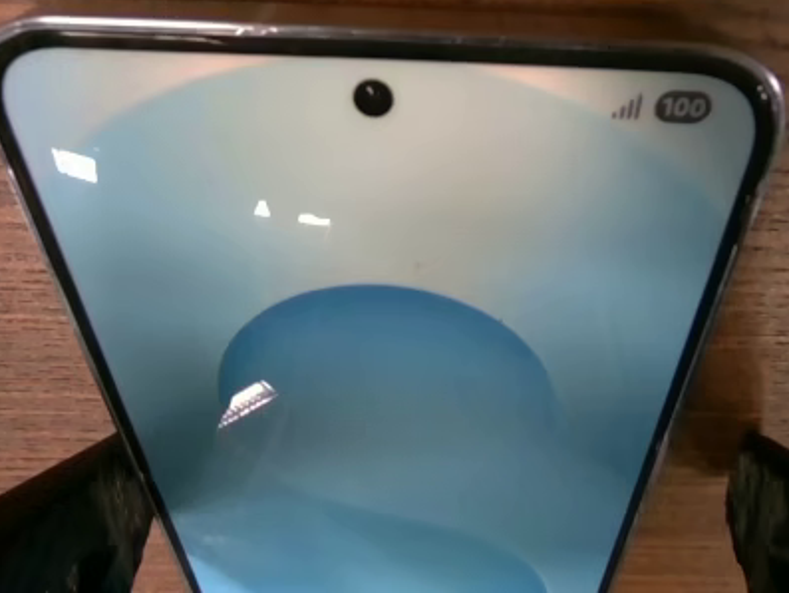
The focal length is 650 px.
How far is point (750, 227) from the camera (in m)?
0.072
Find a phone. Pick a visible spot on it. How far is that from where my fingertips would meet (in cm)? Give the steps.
Where the fingertips would meet: at (445, 465), depth ≈ 9.5 cm
Phone: at (392, 225), depth ≈ 6.6 cm
Forward = object depth - fingertip depth = 6.6 - 9.5 = -2.9 cm
Right of the fingertips ≈ -0.5 cm
Down from the fingertips ≈ -3.5 cm
Straight-line distance = sqrt(forward^2 + right^2 + down^2) = sqrt((-2.9)^2 + (-0.5)^2 + (-3.5)^2) = 4.6 cm
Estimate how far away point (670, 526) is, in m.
0.108
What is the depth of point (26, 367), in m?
0.086
